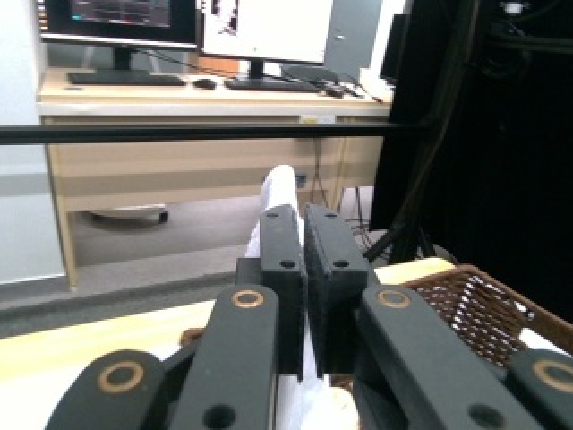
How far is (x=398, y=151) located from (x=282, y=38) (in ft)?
2.489

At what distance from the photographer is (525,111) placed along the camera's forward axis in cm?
145.0

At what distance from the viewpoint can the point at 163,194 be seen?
4.970ft

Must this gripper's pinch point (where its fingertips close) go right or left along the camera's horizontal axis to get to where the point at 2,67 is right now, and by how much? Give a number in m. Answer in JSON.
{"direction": "left", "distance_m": 0.851}

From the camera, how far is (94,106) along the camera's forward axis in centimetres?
121.2

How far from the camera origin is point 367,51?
16.609 feet

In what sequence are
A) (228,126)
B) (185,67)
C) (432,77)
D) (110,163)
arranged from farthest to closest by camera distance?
(185,67) > (432,77) > (110,163) > (228,126)

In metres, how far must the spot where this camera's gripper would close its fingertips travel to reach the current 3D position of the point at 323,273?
0.034

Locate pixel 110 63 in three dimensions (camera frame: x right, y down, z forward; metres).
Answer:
(-0.824, -0.705, 1.749)

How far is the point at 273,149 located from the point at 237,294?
5.238ft

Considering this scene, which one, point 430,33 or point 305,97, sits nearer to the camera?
point 430,33

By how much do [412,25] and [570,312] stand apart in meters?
1.121

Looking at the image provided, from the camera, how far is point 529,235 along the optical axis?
1.478m

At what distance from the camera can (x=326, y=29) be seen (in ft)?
6.198

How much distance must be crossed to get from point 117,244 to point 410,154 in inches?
54.59

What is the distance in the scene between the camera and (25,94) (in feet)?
3.779

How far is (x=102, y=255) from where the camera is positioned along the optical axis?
170.5 centimetres

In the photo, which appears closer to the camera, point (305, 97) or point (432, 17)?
point (432, 17)

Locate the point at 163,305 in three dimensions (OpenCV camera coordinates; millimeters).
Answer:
(-473, 348, 1460)

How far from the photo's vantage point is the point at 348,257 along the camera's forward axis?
0.085m

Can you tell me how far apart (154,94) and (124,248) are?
0.760 metres

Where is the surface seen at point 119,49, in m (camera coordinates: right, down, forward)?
(-0.729, -0.720, 1.633)

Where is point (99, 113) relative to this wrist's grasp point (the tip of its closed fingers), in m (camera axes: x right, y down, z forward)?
(-0.615, -0.339, 1.113)

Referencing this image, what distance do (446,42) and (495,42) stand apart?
16.8 centimetres

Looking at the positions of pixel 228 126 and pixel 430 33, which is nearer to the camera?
pixel 228 126

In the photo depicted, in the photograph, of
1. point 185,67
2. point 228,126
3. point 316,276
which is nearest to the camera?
point 316,276

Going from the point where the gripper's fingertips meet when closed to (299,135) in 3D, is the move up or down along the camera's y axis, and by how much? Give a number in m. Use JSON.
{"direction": "up", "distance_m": 0.281}
